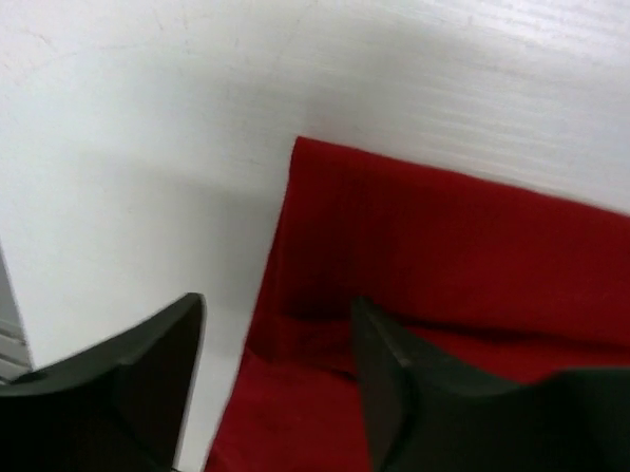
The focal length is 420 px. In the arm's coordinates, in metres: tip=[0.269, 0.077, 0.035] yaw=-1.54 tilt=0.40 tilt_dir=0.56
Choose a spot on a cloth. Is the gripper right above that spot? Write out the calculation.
Cloth: pixel (512, 277)
Going straight down, the gripper lands at: (287, 272)
Error right in the image ≈ 0.082 m
Error up in the image ≈ 0.008 m
Image right, in the arm's axes = (cos(yaw), sin(yaw)) = (cos(-1.54), sin(-1.54)) = (0.031, -1.000)
Image up, in the arm's axes = (-sin(yaw), cos(yaw)) = (1.000, 0.031)
Move = error right × image right + error up × image up = 0.082 × (0.031, -1.000) + 0.008 × (1.000, 0.031) = (0.011, -0.082) m
Goal = tip + move = (0.269, 0.077) + (0.011, -0.082) = (0.280, -0.005) m
Length of the move = √(0.011² + (-0.082)²) = 0.083 m
Lined up (within 0.02 m)? 0.083 ≥ 0.02, so no
